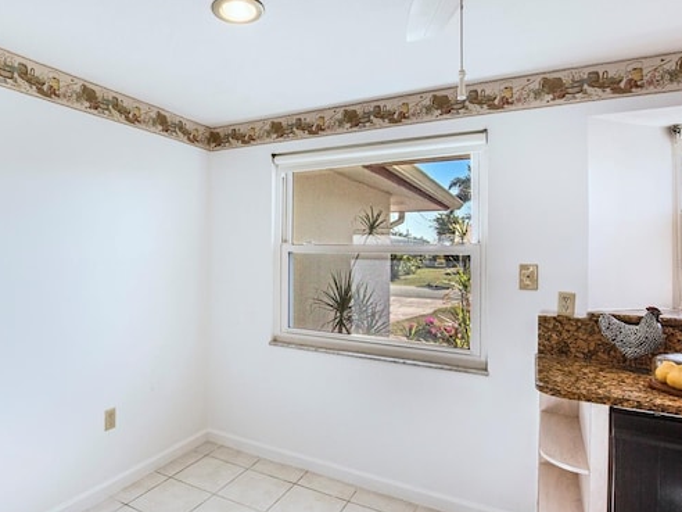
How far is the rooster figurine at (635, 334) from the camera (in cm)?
169.4
